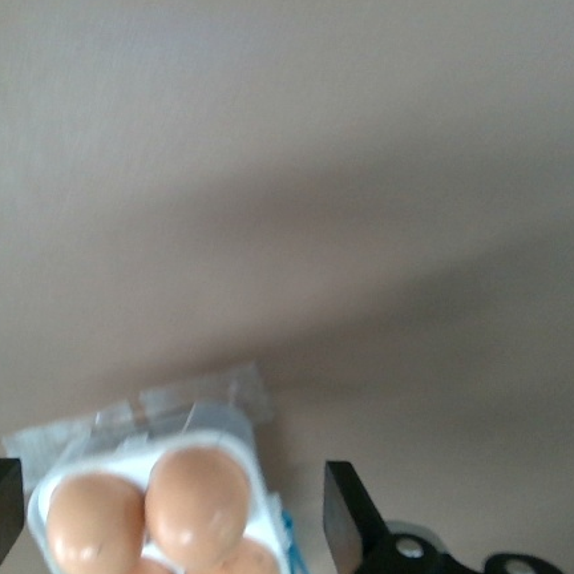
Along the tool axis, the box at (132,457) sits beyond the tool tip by 5 cm.
